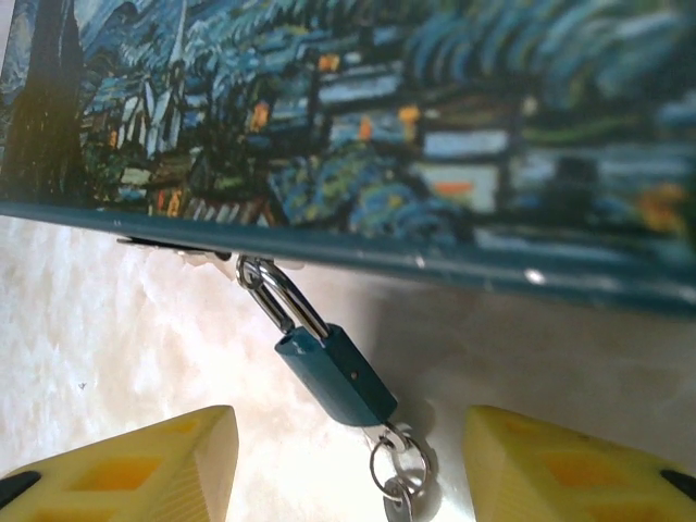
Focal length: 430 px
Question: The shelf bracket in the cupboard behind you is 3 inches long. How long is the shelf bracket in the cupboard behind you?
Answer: The shelf bracket is 3 inches long.

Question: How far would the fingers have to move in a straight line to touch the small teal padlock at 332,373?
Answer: 12 millimeters

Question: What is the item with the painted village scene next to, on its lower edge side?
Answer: It is next to a teal padlock, which is fastened at its edge.

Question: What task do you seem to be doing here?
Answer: I seem to be reaching for the lock with the key in it, perhaps to grasp or unlock it.

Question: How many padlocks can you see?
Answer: There is one padlock in view.

